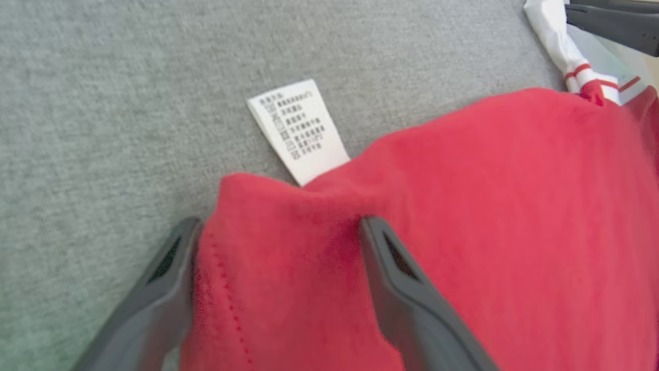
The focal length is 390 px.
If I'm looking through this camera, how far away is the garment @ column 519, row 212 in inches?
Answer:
Approx. 6.7 inches.
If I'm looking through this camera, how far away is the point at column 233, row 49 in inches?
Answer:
Approx. 4.6 inches.
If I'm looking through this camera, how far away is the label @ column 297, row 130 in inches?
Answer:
Approx. 4.8 inches.
